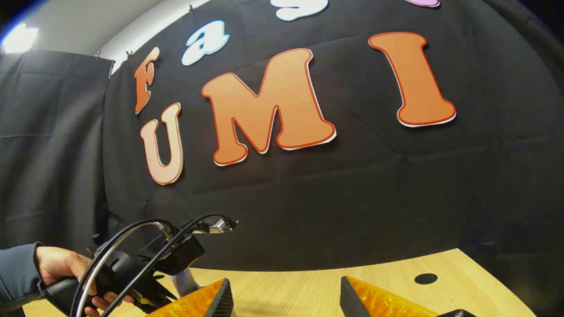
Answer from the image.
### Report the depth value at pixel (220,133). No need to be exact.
Close to 64 centimeters.

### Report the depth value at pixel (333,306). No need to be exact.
About 33 centimeters from the camera.

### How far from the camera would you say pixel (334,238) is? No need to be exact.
The camera is 52 centimeters from pixel (334,238).

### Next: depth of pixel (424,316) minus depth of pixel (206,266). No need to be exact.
Looks like -62 centimeters.

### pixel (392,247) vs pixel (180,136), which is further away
The more distant is pixel (180,136).

